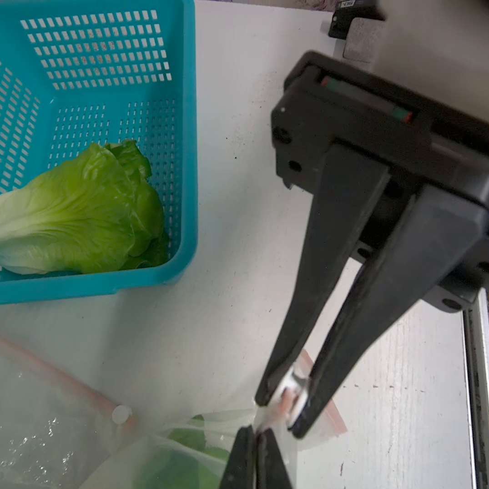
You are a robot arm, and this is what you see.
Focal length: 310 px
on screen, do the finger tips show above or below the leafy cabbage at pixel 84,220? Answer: below
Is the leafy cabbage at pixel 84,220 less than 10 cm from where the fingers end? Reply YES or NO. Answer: NO
